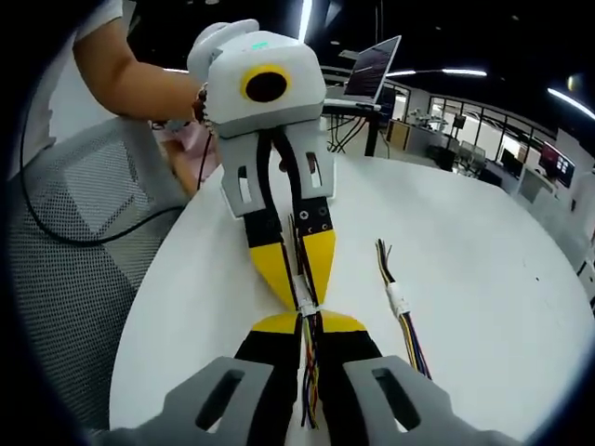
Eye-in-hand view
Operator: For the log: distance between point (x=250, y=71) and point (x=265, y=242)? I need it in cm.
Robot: approx 10.1 cm
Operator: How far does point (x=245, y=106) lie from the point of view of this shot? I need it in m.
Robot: It's 0.095 m away.
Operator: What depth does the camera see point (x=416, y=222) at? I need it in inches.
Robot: I'd estimate 10.4 in.
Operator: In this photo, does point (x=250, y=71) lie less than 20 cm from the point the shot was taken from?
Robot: yes
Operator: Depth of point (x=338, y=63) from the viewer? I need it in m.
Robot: Somewhere near 4.237 m.
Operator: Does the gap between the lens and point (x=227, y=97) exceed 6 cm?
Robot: yes
